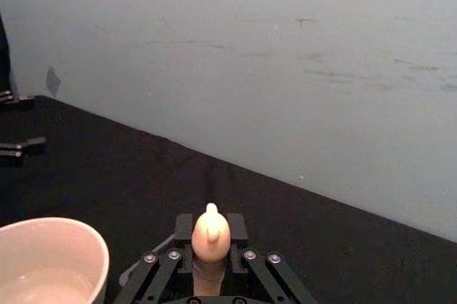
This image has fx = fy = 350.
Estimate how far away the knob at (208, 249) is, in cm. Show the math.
Actual span ≈ 1.4 cm
Edge pixels: (193, 249), (229, 249)
Span in pixels = 229 - 193 = 36 px
Distance = focal length · actual span / span in pixels = 350 · 1.4 / 36 = 13.6 cm
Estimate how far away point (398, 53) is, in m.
0.36
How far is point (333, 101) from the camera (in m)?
0.42
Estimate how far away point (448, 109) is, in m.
0.35
